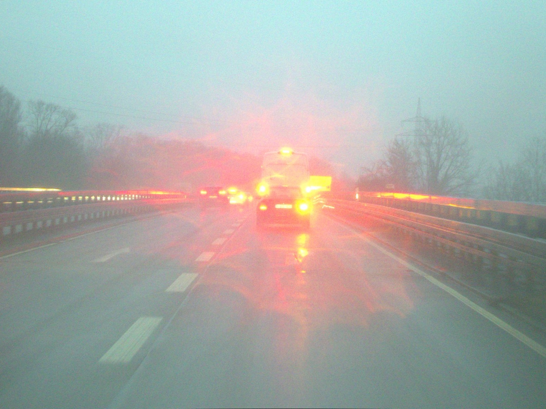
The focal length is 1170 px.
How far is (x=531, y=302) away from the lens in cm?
1389

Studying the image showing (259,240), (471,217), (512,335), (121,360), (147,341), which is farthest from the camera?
(259,240)

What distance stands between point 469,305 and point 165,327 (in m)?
4.48

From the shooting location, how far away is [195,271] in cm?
1886

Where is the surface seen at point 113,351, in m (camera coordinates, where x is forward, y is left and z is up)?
(10.20, 1.39, -1.27)

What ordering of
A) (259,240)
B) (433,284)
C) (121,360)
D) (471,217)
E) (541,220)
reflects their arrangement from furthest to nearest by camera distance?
(259,240) > (471,217) > (433,284) > (541,220) > (121,360)

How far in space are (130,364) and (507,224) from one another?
1064 cm

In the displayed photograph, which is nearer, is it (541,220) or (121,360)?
(121,360)

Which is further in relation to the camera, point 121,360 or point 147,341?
point 147,341

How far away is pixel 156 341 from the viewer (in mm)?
11096

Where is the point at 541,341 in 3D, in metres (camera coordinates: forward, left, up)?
(11.32, -2.60, -1.32)

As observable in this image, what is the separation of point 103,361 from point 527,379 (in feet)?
11.5

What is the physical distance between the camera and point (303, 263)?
3528 cm

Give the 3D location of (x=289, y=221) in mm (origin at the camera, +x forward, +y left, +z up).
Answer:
(35347, -494, -506)

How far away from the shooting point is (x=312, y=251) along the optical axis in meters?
35.5

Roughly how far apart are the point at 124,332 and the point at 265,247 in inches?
950

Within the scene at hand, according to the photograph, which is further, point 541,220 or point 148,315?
point 541,220

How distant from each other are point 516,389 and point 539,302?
16.8 feet

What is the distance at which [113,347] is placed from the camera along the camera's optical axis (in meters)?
10.5

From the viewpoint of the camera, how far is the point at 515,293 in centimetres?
1434

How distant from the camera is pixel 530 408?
8.01 m

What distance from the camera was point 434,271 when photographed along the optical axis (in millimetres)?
19512

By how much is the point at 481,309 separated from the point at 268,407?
21.8ft
